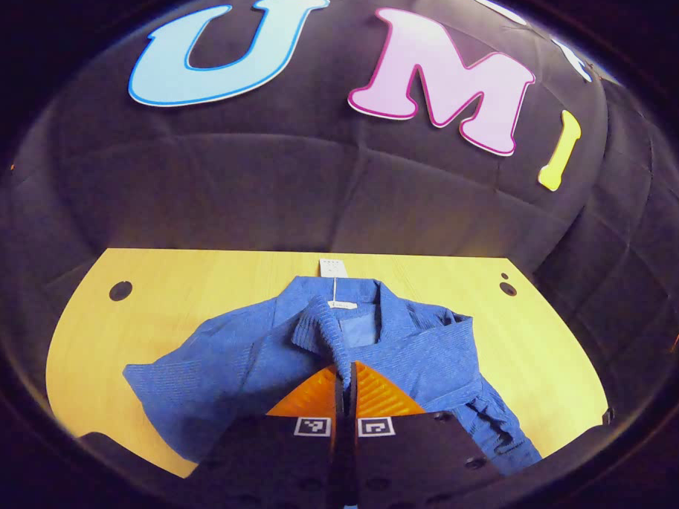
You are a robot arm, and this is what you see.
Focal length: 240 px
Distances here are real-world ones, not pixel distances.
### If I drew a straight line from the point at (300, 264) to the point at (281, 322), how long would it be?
distance from the point at (300, 264) to the point at (281, 322) is roughly 18.5 cm

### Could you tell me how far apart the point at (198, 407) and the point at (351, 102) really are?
distance from the point at (198, 407) to the point at (351, 102) is roughly 49.8 cm

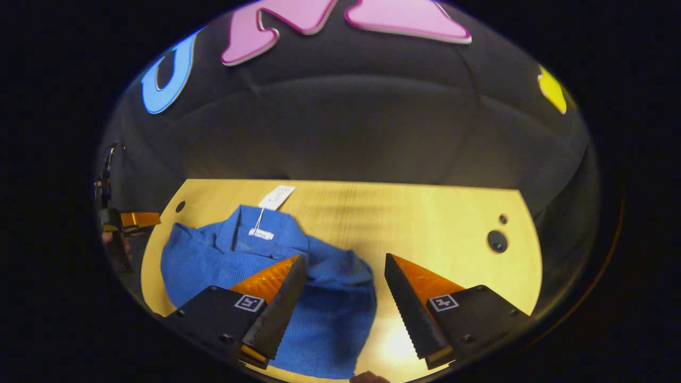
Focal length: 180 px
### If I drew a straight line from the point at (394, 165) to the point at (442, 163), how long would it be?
distance from the point at (394, 165) to the point at (442, 163) is roughly 9.8 cm

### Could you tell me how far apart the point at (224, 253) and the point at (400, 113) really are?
distance from the point at (224, 253) to the point at (400, 113) is roughly 42.6 cm

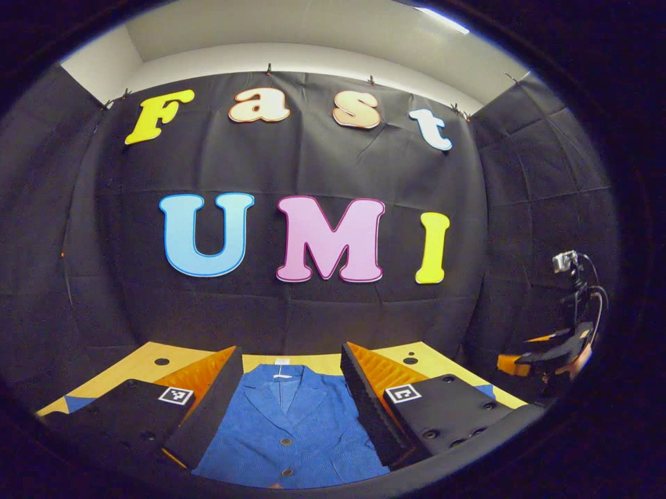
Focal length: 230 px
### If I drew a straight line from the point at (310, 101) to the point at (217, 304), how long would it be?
distance from the point at (310, 101) to the point at (217, 304) is roughly 93.9 cm

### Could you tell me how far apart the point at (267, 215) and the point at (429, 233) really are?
distance from the point at (267, 215) to the point at (429, 233) is roughly 59.0 cm

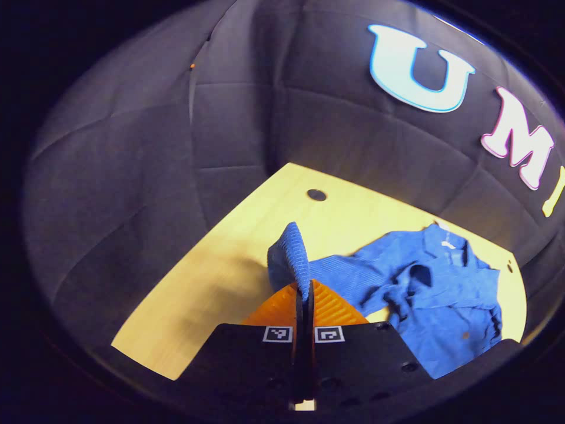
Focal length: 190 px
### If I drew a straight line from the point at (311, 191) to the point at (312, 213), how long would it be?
distance from the point at (311, 191) to the point at (312, 213) is roughly 10.6 cm

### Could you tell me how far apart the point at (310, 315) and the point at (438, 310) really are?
distance from the point at (310, 315) to the point at (438, 310) is roughly 33.6 cm

